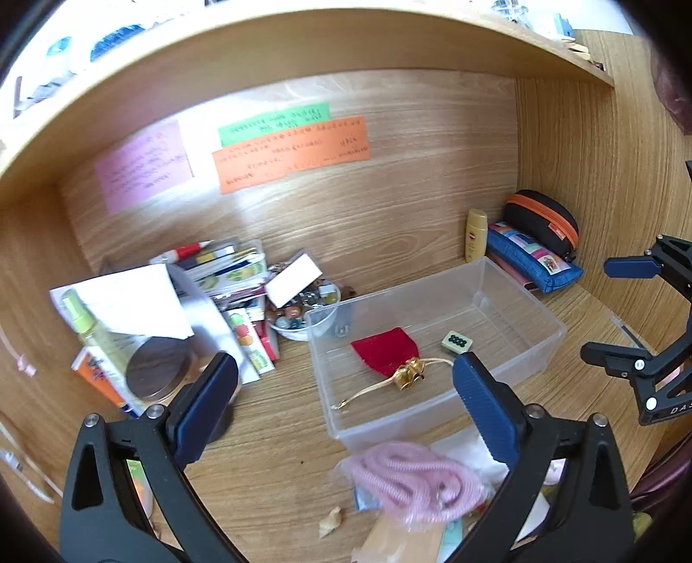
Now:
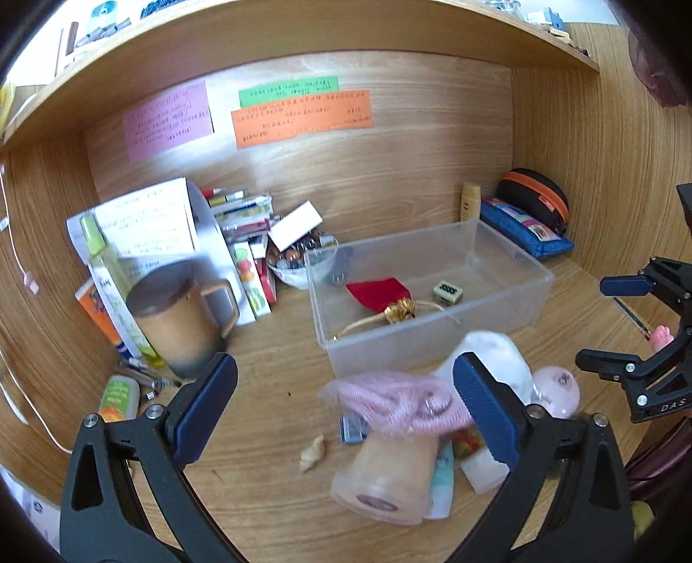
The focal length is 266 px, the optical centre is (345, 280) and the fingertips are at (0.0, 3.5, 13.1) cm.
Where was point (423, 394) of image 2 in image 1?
[435, 486]
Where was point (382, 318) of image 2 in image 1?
[390, 382]
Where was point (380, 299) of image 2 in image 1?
[387, 360]
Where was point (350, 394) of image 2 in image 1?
[363, 478]
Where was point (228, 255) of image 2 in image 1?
[223, 322]
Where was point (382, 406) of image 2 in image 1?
[395, 495]
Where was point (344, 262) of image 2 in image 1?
[346, 313]
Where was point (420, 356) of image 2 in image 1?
[430, 425]
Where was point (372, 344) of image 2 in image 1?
[382, 430]
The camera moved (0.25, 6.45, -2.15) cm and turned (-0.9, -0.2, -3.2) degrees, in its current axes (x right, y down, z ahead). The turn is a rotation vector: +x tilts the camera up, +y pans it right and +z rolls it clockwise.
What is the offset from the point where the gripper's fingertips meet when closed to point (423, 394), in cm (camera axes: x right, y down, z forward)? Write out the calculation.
Same point in image 1: (435, 486)
Lens distortion: too large to triangulate
Depth: about 14.6 cm
Right of the camera: about 4.7 cm
Down from the camera: about 6.9 cm
From the fingertips = (right, down, depth) - fingertips = (4.7, 6.9, 14.6) - (0.0, 3.5, 13.1) = (4.7, 3.4, 1.5) cm
Between the fingers? no
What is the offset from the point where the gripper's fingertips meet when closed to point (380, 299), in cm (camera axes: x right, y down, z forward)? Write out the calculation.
Same point in image 1: (387, 360)
Lens distortion: small
With the camera's turn undone = (387, 360) rotated by (0.9, 0.2, 3.2) degrees = (383, 358)
Shift in y = 358 - 299 = 59 px
Pixels from centre = 358 - 280 = 78 px
Depth = (focal length * move down - pixels from centre * move ahead) / shift = (266 * 6.45 - 78 * (-2.15)) / 59 = (1715.7 - (-167.7)) / 59 = 1883.4 / 59 = 31.9 cm
Right of the camera = (x - centre x) * depth / focal length = (380 - 345) * 31.9 / 266 = 4.2 cm
Down from the camera = (y - centre y) * depth / focal length = (299 - 280) * 31.9 / 266 = 2.3 cm
From the fingertips = (right, down, depth) - fingertips = (4.2, 2.3, 31.9) - (0.0, 3.5, 13.1) = (4.2, -1.2, 18.8) cm
Between the fingers? no
